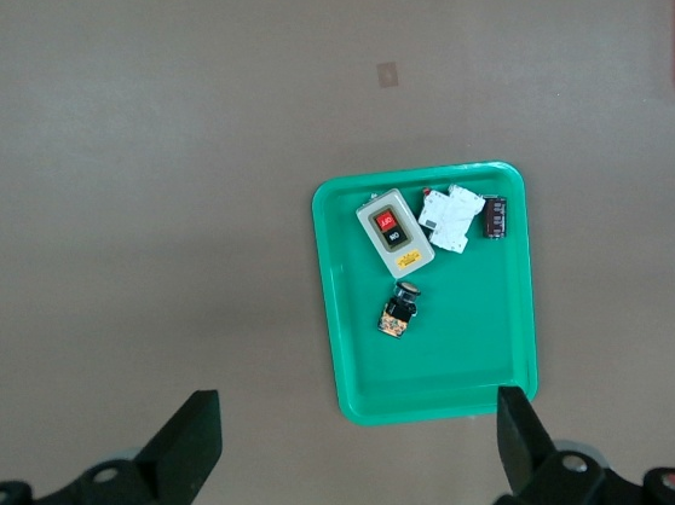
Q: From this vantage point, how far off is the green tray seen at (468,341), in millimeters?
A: Somewhere near 632 mm.
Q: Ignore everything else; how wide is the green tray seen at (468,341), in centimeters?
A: 26.2 cm or so.
